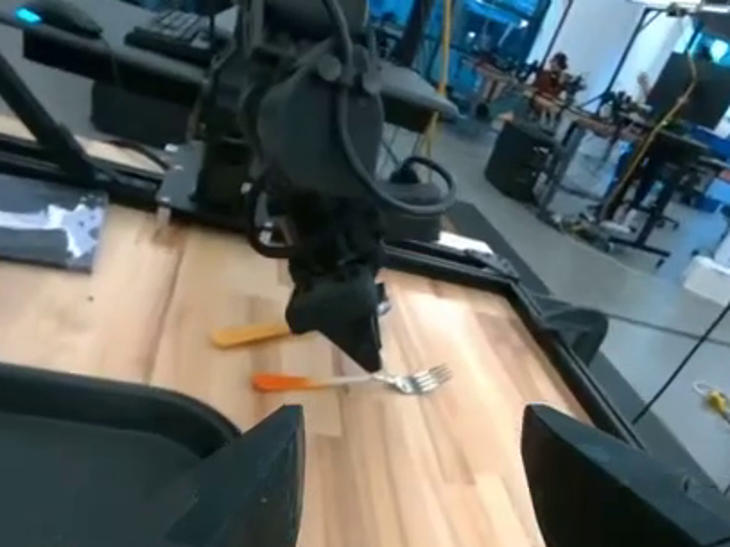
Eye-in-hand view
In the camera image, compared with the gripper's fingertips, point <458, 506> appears lower.
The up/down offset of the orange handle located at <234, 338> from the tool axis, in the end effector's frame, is 0.114 meters down.
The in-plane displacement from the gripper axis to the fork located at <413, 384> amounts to 0.028 meters right and 0.162 meters down.
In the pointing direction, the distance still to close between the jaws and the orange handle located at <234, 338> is 0.332 meters.
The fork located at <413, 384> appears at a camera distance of 0.490 meters.
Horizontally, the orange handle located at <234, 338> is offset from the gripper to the left.
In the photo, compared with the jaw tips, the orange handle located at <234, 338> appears higher.
